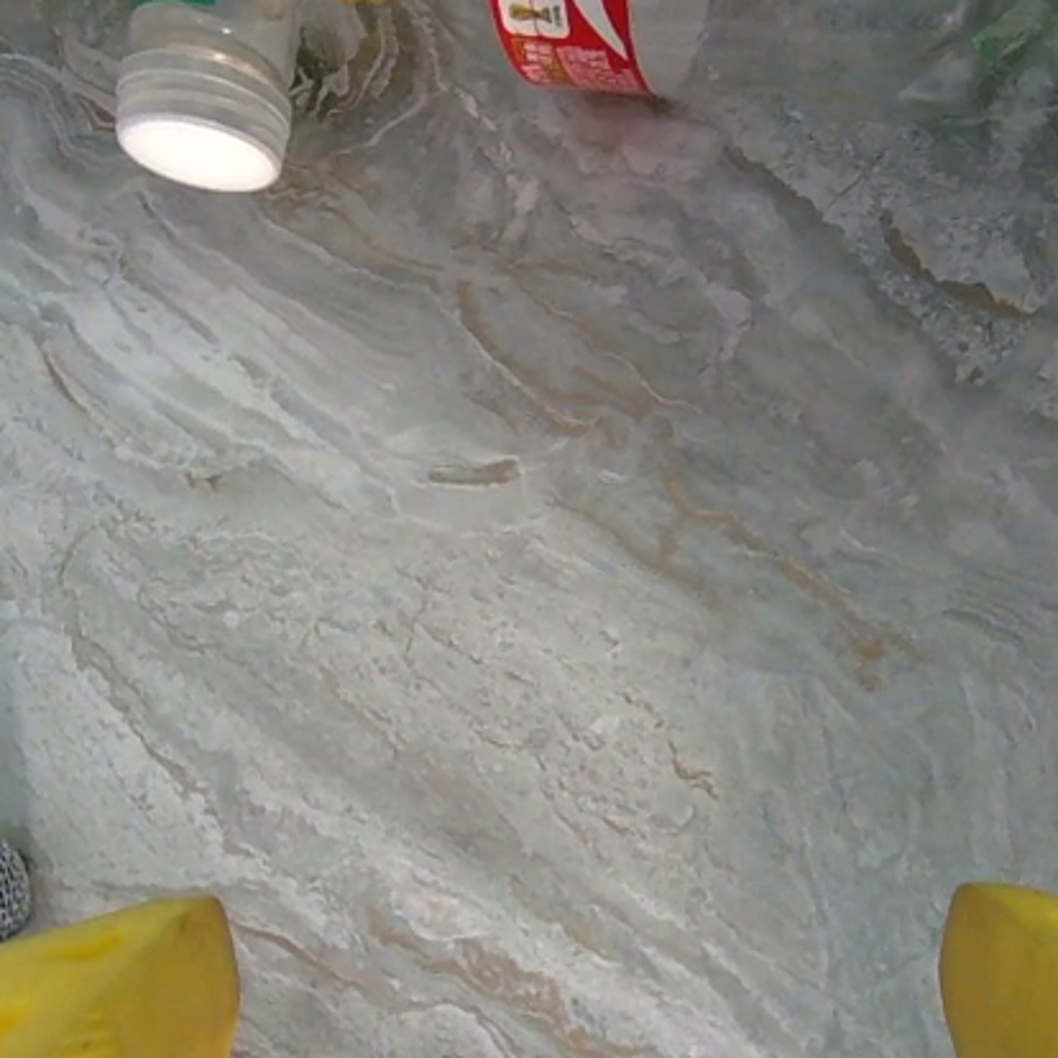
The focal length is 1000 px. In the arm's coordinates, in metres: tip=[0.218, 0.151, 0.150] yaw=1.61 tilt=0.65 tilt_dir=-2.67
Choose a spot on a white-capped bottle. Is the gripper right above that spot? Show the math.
White-capped bottle: at (205, 75)
Going straight down, the gripper lands at: (772, 796)
Offset right in the picture ~ -0.117 m
Offset up in the picture ~ 0.169 m
Picture right, in the arm's axes = (cos(yaw), sin(yaw)) = (cos(1.61), sin(1.61)) = (-0.039, 0.999)
Picture up, in the arm's axes = (-sin(yaw), cos(yaw)) = (-0.999, -0.039)
Move = offset right * picture right + offset up * picture up = -0.117 * (-0.039, 0.999) + 0.169 * (-0.999, -0.039) = (-0.164, -0.123) m
Target = tip + move = (0.218, 0.151) + (-0.164, -0.123) = (0.054, 0.028) m
Length of the move = sqrt((-0.164)**2 + (-0.123)**2) = 0.205 m
Lined up (within 0.02 m)? 0.205 >= 0.02, so no
